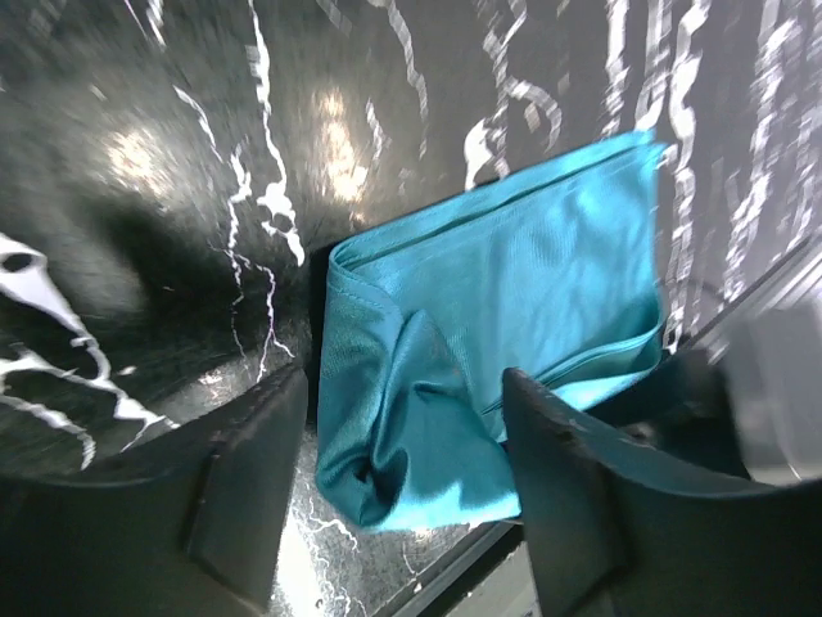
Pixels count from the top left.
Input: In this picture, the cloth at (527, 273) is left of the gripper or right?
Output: Right.
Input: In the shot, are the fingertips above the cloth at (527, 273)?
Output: No.
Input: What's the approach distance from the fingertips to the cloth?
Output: 86 millimetres.
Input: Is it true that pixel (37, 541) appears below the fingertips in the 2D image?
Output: Yes.
